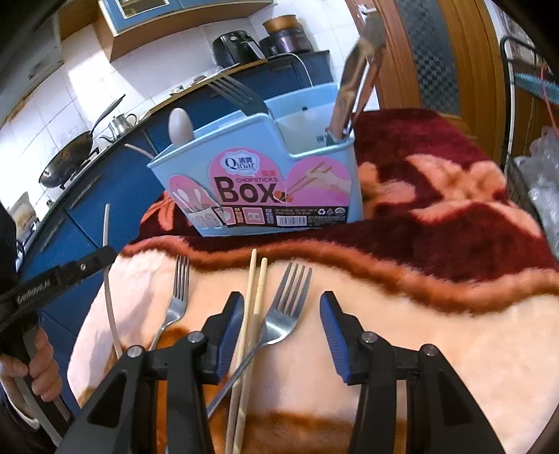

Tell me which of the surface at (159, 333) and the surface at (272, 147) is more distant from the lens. That's the surface at (159, 333).
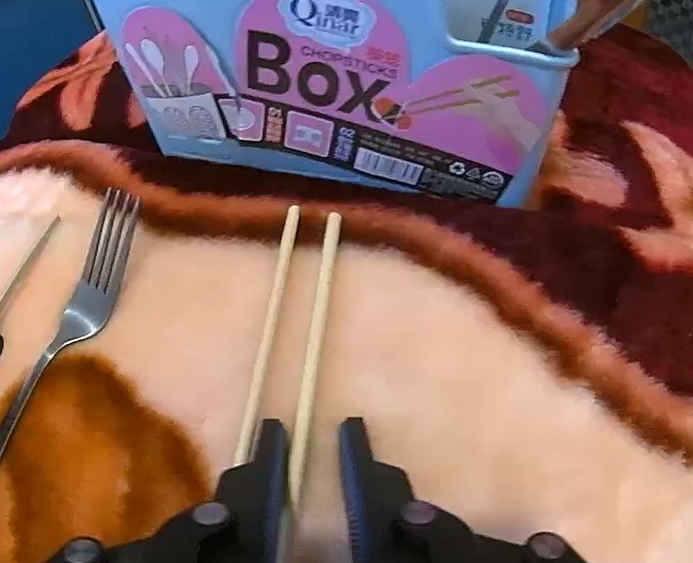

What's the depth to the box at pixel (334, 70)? I'd say 135 mm.
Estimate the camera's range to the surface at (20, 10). 411 mm from the camera.
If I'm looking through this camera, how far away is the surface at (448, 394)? Depth: 123 mm.
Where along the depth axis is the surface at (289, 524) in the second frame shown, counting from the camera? 104 mm.
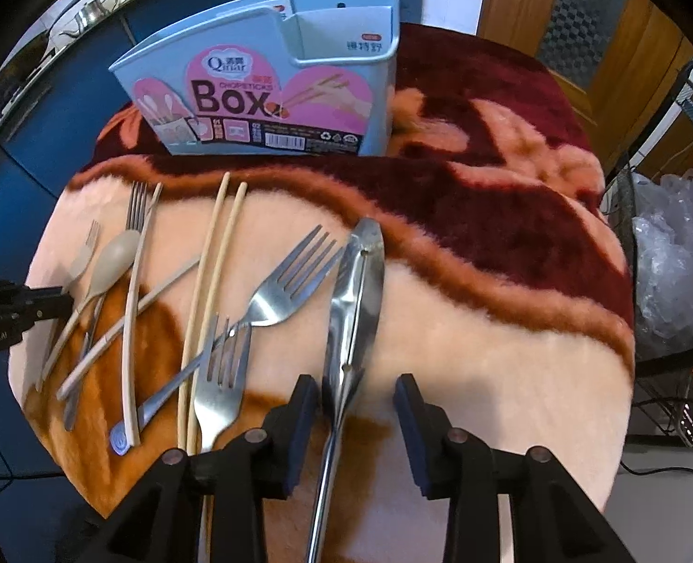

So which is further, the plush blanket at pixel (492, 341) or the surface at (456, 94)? My answer is the surface at (456, 94).
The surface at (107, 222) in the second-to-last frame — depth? The surface at (107, 222) in the second-to-last frame sits about 157 mm away.
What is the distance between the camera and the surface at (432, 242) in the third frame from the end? It's roughly 126 mm from the lens.
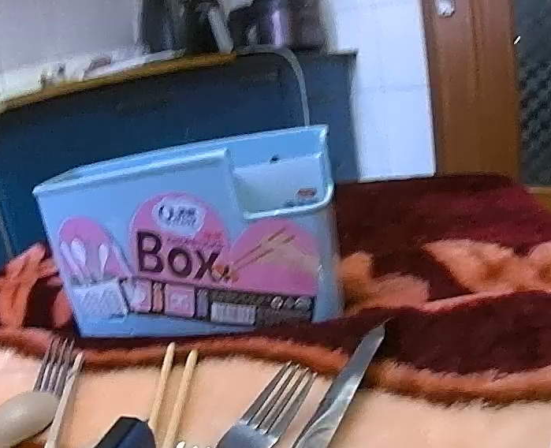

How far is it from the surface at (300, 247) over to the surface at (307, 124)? Straight line: 1218 mm.
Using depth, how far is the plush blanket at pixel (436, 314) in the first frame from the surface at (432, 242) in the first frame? The distance is about 54 mm.
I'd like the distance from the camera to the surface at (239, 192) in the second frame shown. Approximately 176 mm.
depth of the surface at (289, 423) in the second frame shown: The camera is 121 mm from the surface at (289, 423) in the second frame shown.
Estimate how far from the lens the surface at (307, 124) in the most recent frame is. Close to 1442 mm.
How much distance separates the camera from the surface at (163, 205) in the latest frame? 269 mm from the camera.
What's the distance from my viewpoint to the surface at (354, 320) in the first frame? Estimated at 87 mm.
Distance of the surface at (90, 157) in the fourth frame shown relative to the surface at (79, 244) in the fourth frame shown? Approximately 672 mm.
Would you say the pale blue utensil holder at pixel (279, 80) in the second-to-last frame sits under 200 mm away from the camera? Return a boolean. True
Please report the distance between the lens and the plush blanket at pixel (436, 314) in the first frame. Close to 96 mm.
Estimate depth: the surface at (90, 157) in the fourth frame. Roughly 902 mm.
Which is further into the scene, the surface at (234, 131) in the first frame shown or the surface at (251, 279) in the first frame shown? The surface at (251, 279) in the first frame shown is the farther one.
